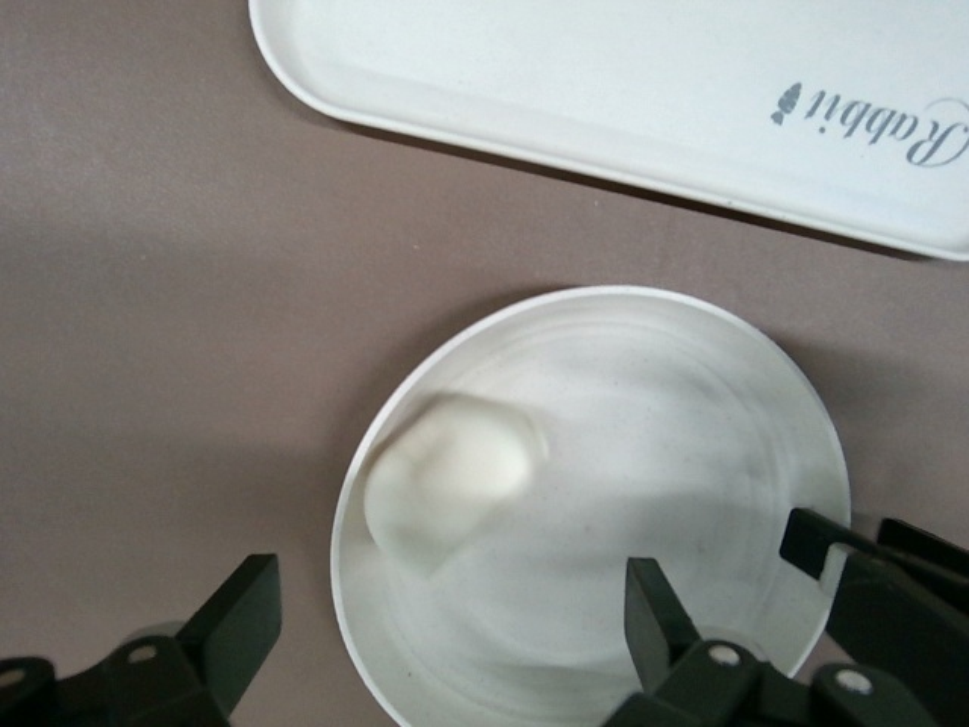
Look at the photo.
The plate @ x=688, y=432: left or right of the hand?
right
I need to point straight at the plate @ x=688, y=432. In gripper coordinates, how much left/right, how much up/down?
3.6 in to the right and 1.2 in up
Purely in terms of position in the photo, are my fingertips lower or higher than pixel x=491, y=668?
higher
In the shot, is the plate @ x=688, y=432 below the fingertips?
no
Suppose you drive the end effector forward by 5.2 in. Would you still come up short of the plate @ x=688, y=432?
no
